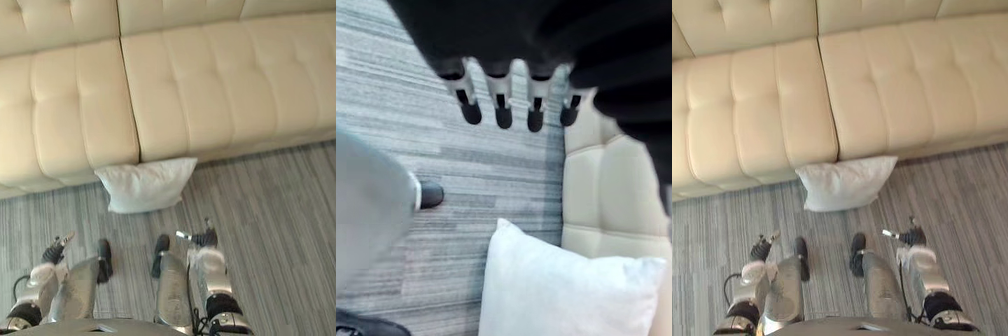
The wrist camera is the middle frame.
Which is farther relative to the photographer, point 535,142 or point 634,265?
point 535,142

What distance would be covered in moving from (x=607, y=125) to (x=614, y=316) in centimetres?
34.1

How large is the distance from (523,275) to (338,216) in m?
0.316

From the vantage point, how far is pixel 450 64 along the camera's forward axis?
0.096 m

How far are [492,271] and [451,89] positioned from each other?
42.5 cm

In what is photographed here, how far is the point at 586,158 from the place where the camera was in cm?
48.0

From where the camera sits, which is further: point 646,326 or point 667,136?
point 646,326

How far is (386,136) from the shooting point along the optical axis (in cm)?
49.7

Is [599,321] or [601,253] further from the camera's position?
[601,253]

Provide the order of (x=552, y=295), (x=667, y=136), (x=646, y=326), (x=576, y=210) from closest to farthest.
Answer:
(x=667, y=136) < (x=646, y=326) < (x=552, y=295) < (x=576, y=210)

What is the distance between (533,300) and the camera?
0.332 meters

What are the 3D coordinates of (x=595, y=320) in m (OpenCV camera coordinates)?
(0.118, 0.198, 0.253)

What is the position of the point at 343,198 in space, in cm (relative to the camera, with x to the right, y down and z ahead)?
(-10.4, 2.0, 15.1)

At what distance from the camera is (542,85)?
5.58 inches

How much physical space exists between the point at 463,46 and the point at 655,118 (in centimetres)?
7.1

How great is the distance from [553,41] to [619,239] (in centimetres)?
39.0

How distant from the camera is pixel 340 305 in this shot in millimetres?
436

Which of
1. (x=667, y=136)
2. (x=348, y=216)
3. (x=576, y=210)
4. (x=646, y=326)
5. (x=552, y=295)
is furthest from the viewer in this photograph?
(x=576, y=210)

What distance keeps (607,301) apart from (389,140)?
1.672ft

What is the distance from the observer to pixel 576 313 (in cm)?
27.3

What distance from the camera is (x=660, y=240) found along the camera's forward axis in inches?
11.23

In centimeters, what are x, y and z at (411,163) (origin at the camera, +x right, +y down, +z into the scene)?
(-20.4, -0.8, 50.0)

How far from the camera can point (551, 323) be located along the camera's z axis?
293 millimetres
